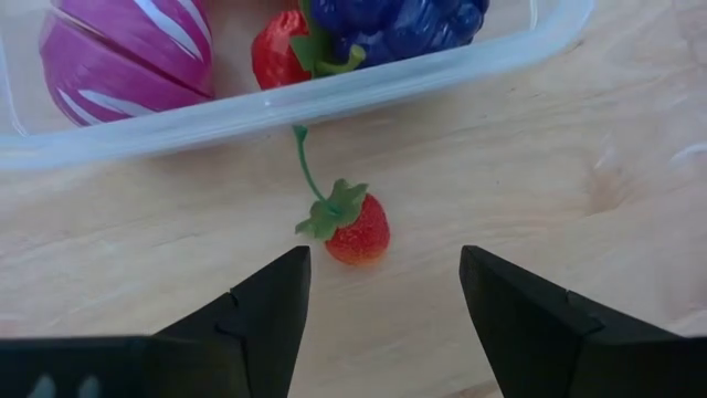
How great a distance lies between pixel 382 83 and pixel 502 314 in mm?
62

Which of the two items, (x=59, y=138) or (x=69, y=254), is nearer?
(x=59, y=138)

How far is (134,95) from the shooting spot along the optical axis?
0.318 ft

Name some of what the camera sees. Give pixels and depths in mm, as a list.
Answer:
- small red strawberry [356, 228]: 123 mm
- magenta striped ball [127, 53]: 94 mm

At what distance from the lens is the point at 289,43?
4.27 inches

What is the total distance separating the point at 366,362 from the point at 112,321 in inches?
3.66

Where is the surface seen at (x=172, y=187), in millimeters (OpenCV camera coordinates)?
(-70, -6, 136)

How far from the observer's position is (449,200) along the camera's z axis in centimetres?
14.0

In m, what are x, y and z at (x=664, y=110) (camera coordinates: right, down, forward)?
(0.131, -0.039, 0.150)

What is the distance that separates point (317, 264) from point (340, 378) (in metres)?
0.041

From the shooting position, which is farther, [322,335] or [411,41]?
[322,335]

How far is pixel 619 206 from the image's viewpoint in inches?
5.61

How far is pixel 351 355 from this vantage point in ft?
0.424

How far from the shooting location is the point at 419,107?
0.145m

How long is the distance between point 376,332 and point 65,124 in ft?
0.471

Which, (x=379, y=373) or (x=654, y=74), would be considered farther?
(x=654, y=74)

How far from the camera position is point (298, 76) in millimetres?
113

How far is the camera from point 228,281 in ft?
0.431
